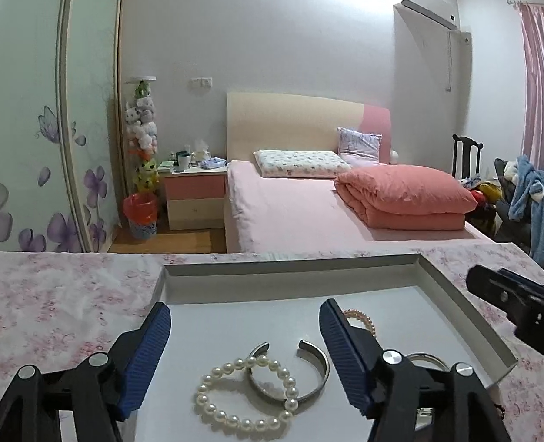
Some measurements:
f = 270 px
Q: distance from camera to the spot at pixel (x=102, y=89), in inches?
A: 56.5
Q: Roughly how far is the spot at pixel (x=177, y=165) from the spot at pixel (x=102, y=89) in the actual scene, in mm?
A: 826
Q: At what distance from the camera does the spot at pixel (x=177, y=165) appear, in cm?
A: 188.1
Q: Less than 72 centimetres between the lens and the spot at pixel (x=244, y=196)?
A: no
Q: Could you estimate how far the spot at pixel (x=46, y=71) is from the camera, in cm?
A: 78.1
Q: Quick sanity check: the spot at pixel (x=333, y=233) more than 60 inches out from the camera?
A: no
